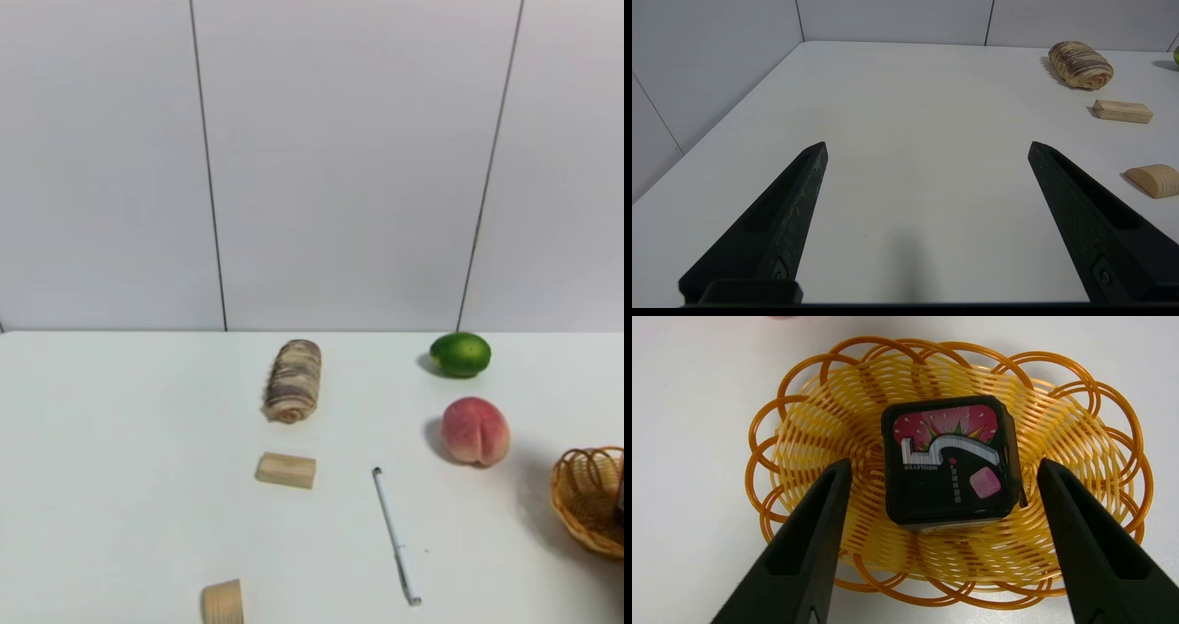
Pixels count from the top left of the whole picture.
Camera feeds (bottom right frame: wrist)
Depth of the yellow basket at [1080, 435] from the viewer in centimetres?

Approx. 16.8cm

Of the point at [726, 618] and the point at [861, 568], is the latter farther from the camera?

Yes

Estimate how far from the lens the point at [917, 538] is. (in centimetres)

Approx. 16.6cm

